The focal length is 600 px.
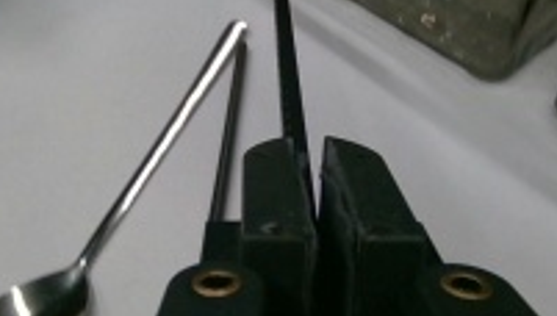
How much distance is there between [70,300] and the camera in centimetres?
19.5

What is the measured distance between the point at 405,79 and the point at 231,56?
7.8 centimetres

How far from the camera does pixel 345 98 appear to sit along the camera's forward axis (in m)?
0.249

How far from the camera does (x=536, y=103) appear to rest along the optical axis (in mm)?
235

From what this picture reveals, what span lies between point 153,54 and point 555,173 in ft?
0.579

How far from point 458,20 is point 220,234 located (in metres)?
0.180

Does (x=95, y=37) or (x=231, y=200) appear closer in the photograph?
(x=231, y=200)

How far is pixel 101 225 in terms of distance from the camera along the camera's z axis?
22.2 centimetres

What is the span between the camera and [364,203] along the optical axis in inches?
3.23

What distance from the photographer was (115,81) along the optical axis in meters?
0.272

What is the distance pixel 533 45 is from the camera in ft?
0.791

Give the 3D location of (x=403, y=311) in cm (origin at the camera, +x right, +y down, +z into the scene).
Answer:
(1.5, 1.8, 7.2)

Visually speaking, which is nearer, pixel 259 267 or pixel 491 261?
pixel 259 267

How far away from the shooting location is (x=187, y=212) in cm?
22.3

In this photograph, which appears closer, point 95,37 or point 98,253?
point 98,253

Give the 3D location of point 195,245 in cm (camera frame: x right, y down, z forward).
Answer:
(-3.0, 3.1, 21.3)

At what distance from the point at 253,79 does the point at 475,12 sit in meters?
0.093

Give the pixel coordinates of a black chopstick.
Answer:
(281,45)
